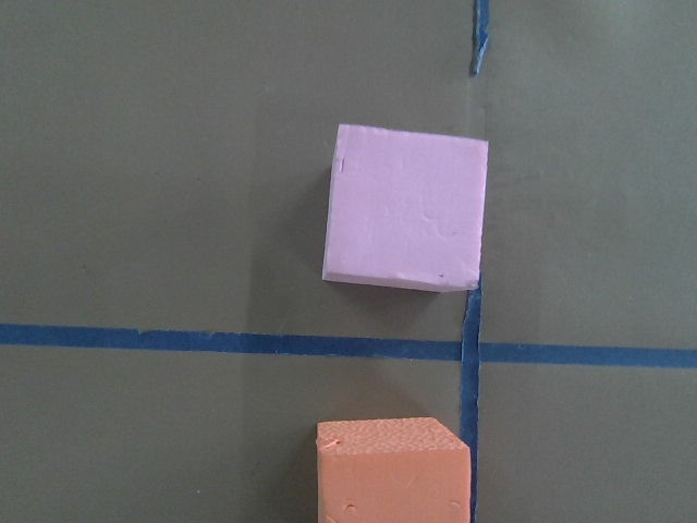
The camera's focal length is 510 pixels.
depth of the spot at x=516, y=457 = 0.25 m
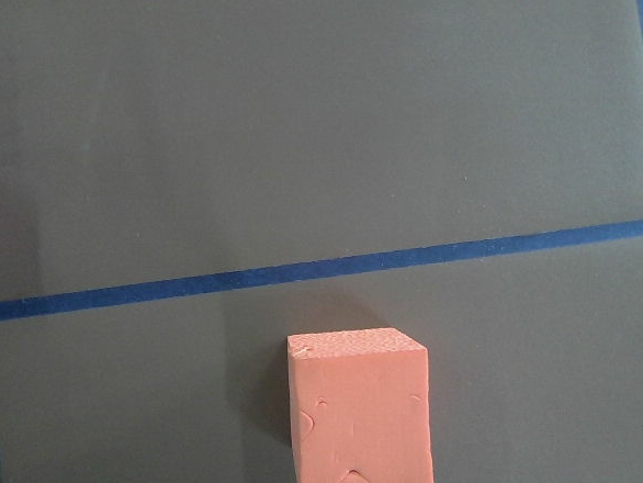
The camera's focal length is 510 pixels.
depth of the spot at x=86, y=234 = 0.26 m
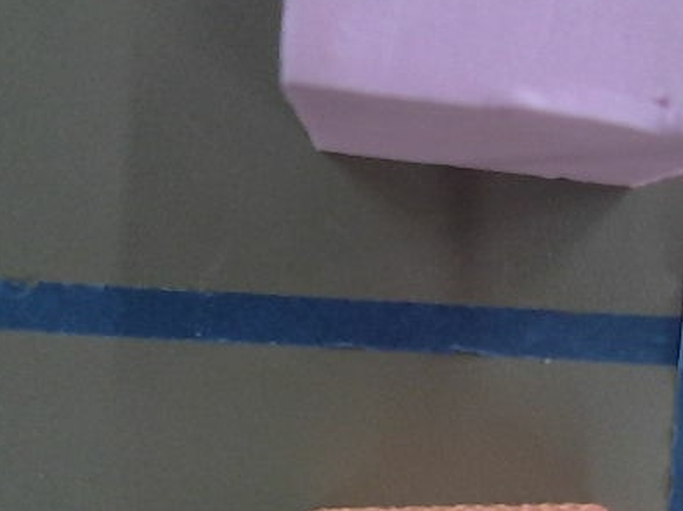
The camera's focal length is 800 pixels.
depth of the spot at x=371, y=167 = 0.15 m
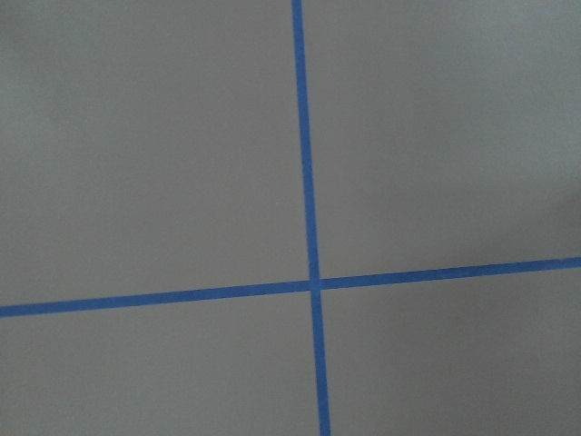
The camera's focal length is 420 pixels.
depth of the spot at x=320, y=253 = 0.39 m
